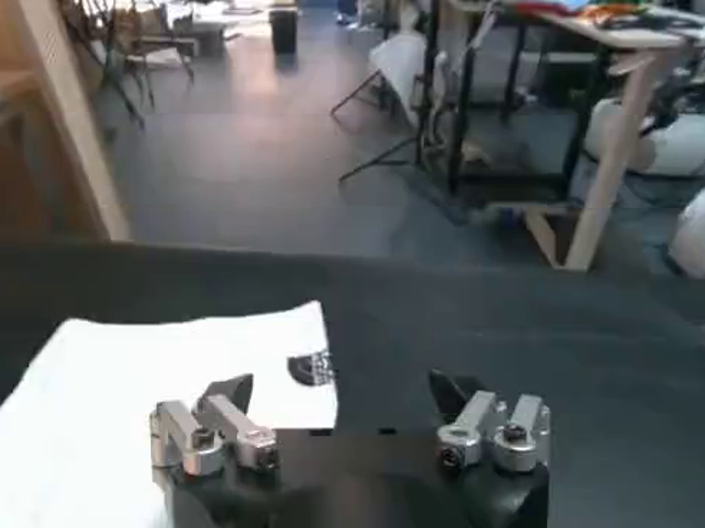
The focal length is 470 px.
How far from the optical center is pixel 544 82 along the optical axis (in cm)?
357.8

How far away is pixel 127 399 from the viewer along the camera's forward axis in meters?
0.260

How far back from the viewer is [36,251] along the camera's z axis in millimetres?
384

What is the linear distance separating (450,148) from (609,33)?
0.993m

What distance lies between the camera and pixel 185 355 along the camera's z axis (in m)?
0.288

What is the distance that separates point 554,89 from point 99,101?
3.370m

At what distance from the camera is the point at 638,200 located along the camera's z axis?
86.84 inches

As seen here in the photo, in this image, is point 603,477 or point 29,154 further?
point 29,154

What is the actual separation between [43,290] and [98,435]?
0.517ft

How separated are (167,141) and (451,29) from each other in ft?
6.324

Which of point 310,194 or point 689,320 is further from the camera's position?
point 310,194

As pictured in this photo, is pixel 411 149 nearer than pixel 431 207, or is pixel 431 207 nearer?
pixel 431 207

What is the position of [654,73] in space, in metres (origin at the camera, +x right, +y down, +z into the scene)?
(0.777, -0.491, 1.259)

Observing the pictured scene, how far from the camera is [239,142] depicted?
110.23 inches

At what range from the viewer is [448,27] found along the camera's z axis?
3.033 meters

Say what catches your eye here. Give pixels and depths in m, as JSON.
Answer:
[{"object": "sleeve", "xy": [147, 389], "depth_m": 0.266}]

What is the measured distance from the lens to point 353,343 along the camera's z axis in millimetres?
300

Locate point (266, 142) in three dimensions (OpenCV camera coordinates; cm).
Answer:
(-52.2, -72.8, 279.9)
